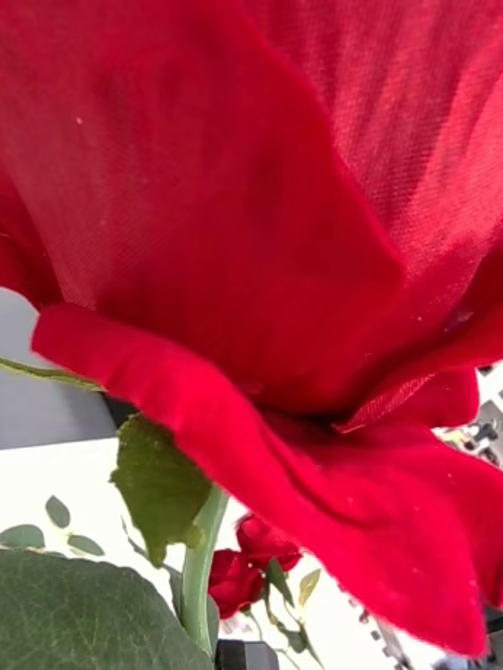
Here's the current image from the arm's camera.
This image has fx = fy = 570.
In this picture, how far from the camera is the surface at (295, 598), in cm?

about 79.3 cm

Range to the surface at (96, 444), in cm?

about 73.5 cm

What's the distance from my viewpoint to the surface at (233, 526), in cm?

about 66.1 cm

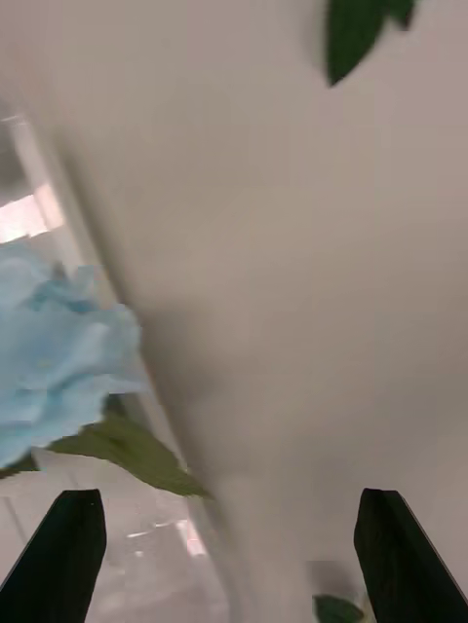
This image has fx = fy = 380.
In this picture, how far from the camera is the surface at (299, 268), in cm?

about 26.9 cm

Range to the surface at (314, 363), in cm?

about 27.3 cm

What's the distance from my viewpoint to the surface at (261, 154), in cm?

about 26.3 cm

